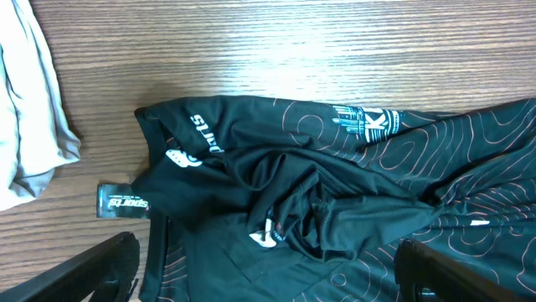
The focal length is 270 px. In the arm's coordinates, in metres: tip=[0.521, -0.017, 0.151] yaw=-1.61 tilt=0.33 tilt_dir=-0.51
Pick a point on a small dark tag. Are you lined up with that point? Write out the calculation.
Small dark tag: pixel (120, 205)
Spot straight below the gripper: (243, 169)
Offset right in the image ≈ -0.106 m
Offset up in the image ≈ -0.035 m
Image right, in the arm's axes = (cos(yaw), sin(yaw)) = (cos(-1.61), sin(-1.61)) = (-0.039, -0.999)
Image up, in the arm's axes = (-sin(yaw), cos(yaw)) = (0.999, -0.039)
Move = offset right · image right + offset up · image up = -0.106 · (-0.039, -0.999) + (-0.035) · (0.999, -0.039) = (-0.031, 0.107) m
Goal = tip + move = (0.521, -0.017) + (-0.031, 0.107) = (0.490, 0.090) m
Length of the move = √((-0.031)² + 0.107²) = 0.111 m
Lined up (within 0.02 m)? 0.111 ≥ 0.02, so no
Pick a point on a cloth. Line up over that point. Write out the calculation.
Cloth: pixel (39, 143)
Spot straight below the gripper: (243, 169)
Offset right in the image ≈ -0.143 m
Offset up in the image ≈ 0.023 m
Image right, in the arm's axes = (cos(yaw), sin(yaw)) = (cos(-1.61), sin(-1.61)) = (-0.039, -0.999)
Image up, in the arm's axes = (-sin(yaw), cos(yaw)) = (0.999, -0.039)
Move = offset right · image right + offset up · image up = -0.143 · (-0.039, -0.999) + 0.023 · (0.999, -0.039) = (0.029, 0.142) m
Goal = tip + move = (0.521, -0.017) + (0.029, 0.142) = (0.550, 0.125) m
Length of the move = √(0.029² + 0.142²) = 0.145 m
Lined up already (within 0.02 m)? 0.145 ≥ 0.02, so no
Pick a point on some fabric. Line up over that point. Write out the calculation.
Fabric: pixel (363, 177)
Spot straight below the gripper: (243, 169)
Offset right in the image ≈ 0.111 m
Offset up in the image ≈ -0.013 m
Image right, in the arm's axes = (cos(yaw), sin(yaw)) = (cos(-1.61), sin(-1.61)) = (-0.039, -0.999)
Image up, in the arm's axes = (-sin(yaw), cos(yaw)) = (0.999, -0.039)
Move = offset right · image right + offset up · image up = 0.111 · (-0.039, -0.999) + (-0.013) · (0.999, -0.039) = (-0.017, -0.110) m
Goal = tip + move = (0.521, -0.017) + (-0.017, -0.110) = (0.504, -0.127) m
Length of the move = √((-0.017)² + (-0.110)²) = 0.111 m
Lined up already (within 0.02 m)? 0.111 ≥ 0.02, so no
